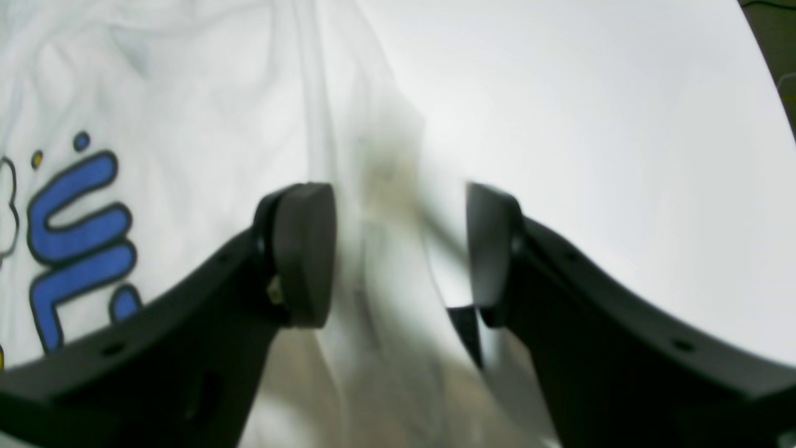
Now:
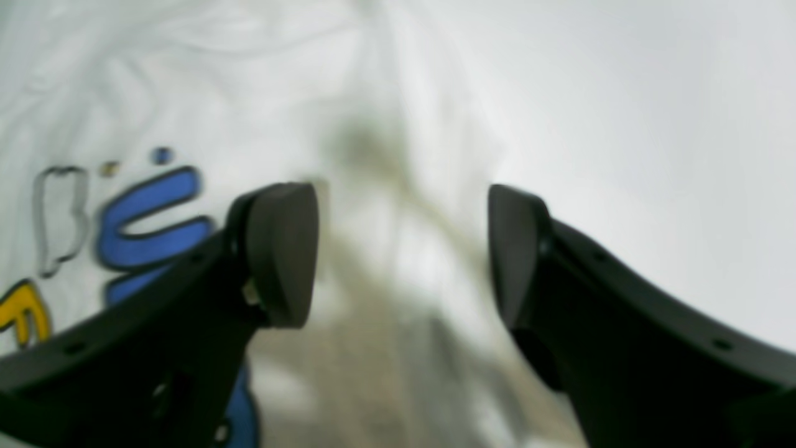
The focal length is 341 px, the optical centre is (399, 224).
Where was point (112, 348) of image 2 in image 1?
on the gripper
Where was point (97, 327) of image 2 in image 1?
on the gripper
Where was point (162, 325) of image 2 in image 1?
on the gripper
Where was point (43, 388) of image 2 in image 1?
on the gripper
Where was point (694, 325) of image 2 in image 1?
on the gripper
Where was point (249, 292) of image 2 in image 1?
on the gripper
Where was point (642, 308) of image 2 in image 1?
on the gripper
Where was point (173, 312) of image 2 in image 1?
on the gripper
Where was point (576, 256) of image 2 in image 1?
on the gripper
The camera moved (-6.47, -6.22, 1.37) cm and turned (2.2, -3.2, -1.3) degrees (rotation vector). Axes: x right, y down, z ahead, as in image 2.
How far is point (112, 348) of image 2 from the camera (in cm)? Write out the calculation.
Same point in image 1: it moves with the camera, so can't triangulate
Depth ≈ 5.2 cm
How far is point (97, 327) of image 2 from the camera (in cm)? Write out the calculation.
Same point in image 1: it moves with the camera, so can't triangulate
Depth ≈ 5.6 cm
